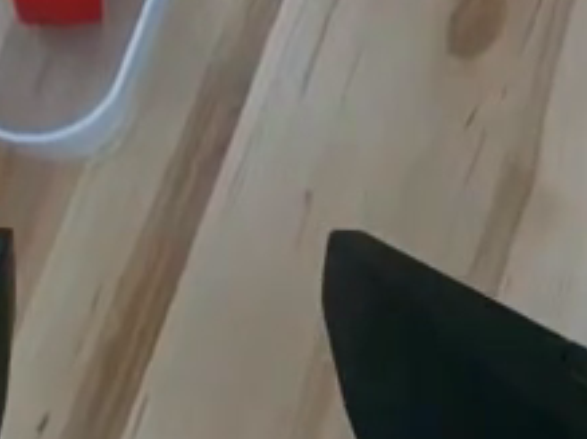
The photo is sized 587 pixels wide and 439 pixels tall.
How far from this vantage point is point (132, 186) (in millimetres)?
297

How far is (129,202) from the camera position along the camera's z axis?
296 millimetres

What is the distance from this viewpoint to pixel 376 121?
1.025 ft

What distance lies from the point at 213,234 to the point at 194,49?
2.60 inches

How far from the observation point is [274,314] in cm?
29.9

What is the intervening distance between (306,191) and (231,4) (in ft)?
0.238

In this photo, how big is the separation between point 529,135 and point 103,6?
6.10 inches

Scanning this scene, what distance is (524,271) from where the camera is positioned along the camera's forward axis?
12.36 inches

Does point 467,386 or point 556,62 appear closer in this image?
point 467,386

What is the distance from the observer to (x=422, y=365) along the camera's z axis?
89 millimetres

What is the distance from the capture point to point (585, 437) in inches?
2.71

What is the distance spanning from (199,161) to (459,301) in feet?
0.712

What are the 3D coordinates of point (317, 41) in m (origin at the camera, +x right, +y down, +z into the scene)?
(0.008, -0.064, 0.313)

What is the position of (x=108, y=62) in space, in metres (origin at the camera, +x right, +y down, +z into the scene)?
(-0.065, -0.056, 0.301)

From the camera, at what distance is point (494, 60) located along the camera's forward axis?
12.65 inches

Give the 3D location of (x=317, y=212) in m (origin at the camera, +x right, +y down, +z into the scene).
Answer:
(0.007, -0.003, 0.306)

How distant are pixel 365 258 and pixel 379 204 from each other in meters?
0.209

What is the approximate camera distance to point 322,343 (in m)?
0.301

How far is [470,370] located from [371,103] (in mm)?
238

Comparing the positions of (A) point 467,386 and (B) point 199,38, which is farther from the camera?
(B) point 199,38
